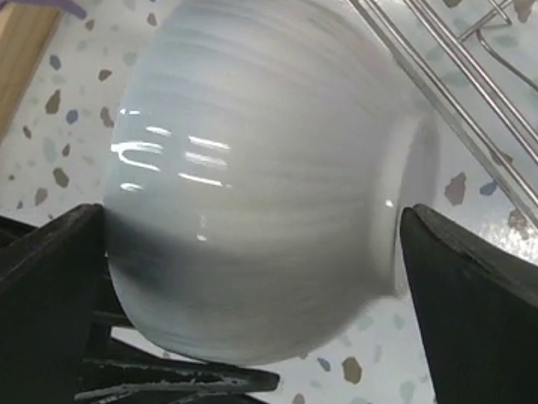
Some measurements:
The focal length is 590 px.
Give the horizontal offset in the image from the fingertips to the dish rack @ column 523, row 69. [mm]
right by 154

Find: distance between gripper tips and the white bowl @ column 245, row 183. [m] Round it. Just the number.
0.02

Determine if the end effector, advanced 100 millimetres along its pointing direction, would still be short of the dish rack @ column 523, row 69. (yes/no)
yes

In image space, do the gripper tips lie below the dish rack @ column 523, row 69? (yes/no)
yes

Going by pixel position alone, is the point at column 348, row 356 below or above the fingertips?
below

